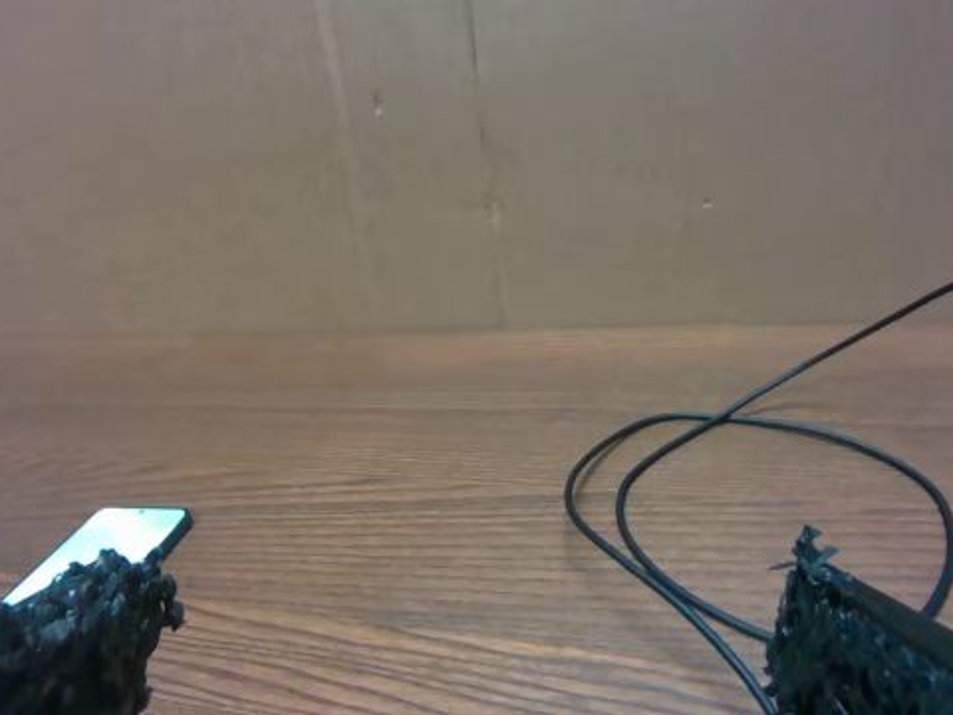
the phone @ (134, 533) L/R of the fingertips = left
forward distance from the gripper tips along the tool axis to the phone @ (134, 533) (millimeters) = 256
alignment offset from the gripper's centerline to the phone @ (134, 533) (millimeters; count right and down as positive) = [-223, 206]
